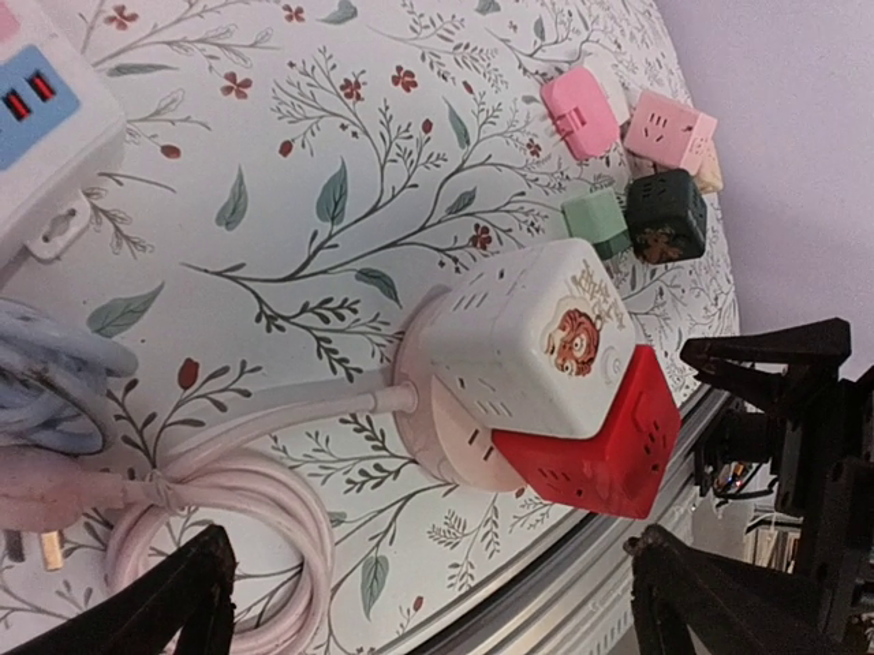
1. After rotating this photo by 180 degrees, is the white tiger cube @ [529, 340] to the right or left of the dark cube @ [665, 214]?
right
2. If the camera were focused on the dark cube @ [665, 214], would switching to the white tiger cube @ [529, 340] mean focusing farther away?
no
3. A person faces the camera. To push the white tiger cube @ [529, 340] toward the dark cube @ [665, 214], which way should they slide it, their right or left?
left
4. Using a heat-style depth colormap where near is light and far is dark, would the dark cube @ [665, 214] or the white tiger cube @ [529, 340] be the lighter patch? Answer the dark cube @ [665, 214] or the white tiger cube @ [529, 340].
the white tiger cube
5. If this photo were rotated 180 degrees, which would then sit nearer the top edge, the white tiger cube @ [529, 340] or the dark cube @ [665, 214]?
the white tiger cube
